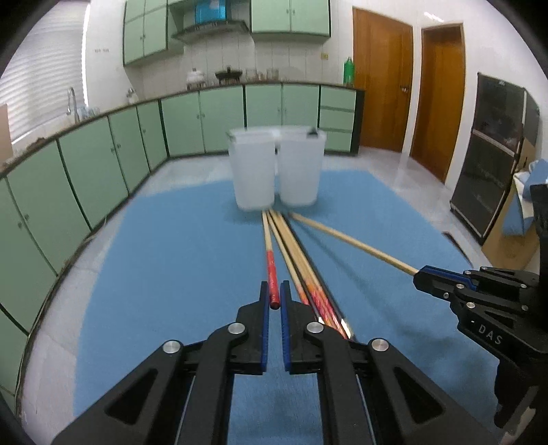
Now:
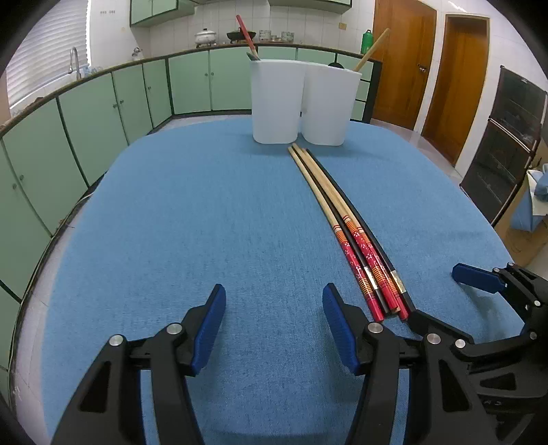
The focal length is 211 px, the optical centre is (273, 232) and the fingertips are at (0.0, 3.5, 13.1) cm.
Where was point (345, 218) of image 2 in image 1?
[307, 281]
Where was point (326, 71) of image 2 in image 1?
[293, 144]
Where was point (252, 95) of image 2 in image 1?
[233, 166]
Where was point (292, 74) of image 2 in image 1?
[264, 151]
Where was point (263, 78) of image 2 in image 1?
[240, 157]
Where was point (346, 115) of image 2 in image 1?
[315, 177]
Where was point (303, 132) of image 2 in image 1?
[280, 193]
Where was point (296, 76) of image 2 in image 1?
[267, 152]
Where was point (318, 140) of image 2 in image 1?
[292, 201]
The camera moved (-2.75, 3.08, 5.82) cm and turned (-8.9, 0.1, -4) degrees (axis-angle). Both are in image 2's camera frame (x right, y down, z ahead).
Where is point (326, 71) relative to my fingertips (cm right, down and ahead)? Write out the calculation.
Match in image 1: (293, 144)
Lens distortion: too large to triangulate
Depth ~ 19.5 cm
Right of the camera ~ 6.5 cm
Down from the camera ~ -19.7 cm
From the fingertips = (right, down, depth) - fingertips = (6.5, -19.7, 19.5) - (0.0, 3.5, 13.1) = (6.5, -23.2, 6.4) cm
If I closed now, would that point be between the fingertips? no
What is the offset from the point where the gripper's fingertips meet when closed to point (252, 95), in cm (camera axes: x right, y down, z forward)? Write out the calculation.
Match in image 1: (233, 166)
Lens distortion: too large to triangulate
Depth ~ 22.7 cm
Right of the camera ~ -2.6 cm
Down from the camera ~ -17.6 cm
From the fingertips = (right, down, depth) - fingertips = (-2.6, -17.6, 22.7) - (0.0, 3.5, 13.1) = (-2.6, -21.1, 9.6) cm
If I closed now, would that point be between the fingertips? no
